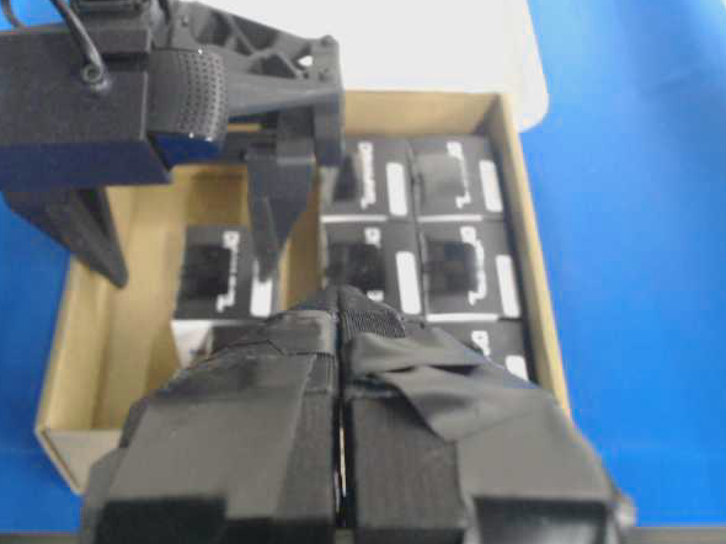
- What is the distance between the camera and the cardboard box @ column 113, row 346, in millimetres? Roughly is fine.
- 385 millimeters.
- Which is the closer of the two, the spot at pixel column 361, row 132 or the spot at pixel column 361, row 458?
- The spot at pixel column 361, row 458.
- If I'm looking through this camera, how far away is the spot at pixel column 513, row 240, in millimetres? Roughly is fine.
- 376 millimeters.
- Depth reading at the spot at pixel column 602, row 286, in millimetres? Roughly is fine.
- 429 millimeters.
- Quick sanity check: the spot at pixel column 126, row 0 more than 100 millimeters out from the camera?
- Yes.
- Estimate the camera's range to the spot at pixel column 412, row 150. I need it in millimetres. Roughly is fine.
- 409 millimeters.
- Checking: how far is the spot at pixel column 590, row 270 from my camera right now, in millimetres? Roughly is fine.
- 434 millimeters.
